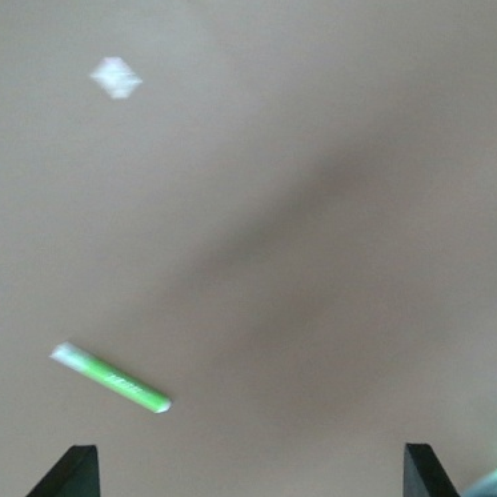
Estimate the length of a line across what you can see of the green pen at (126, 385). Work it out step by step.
Real size ≈ 13.7 cm
Edge pixels: (55, 347), (168, 408)
Apparent size = √((168 − 55)² + (408 − 347)²) = 128 px
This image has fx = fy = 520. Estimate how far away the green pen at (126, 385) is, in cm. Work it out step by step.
Distance from the camera = focal length × real size / apparent size = 520 × 13.7 / 128 = 55.7 cm
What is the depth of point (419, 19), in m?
0.471
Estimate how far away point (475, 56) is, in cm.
48.8
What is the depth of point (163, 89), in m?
0.466
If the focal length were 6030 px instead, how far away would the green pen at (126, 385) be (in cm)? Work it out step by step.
Distance from the camera = focal length × real size / apparent size = 6030 × 13.7 / 128 = 645.4 cm
